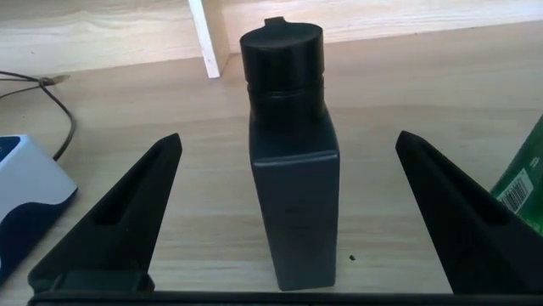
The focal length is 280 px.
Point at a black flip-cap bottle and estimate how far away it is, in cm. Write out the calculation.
Pixel: (291, 171)
Edges: (249, 158), (338, 147)
Size in the image = √((338 - 249)² + (158 - 147)²) = 90 px
Real size ≈ 3.3 cm
Depth = focal length · real size / size in the image = 280 · 3.3 / 90 = 10.3 cm
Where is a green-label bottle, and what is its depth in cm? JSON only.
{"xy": [523, 183], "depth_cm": 13.1}
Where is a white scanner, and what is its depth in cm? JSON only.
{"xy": [26, 200], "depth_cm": 21.2}
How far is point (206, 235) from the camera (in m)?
0.216
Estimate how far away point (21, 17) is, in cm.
49.6
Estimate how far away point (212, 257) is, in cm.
20.2
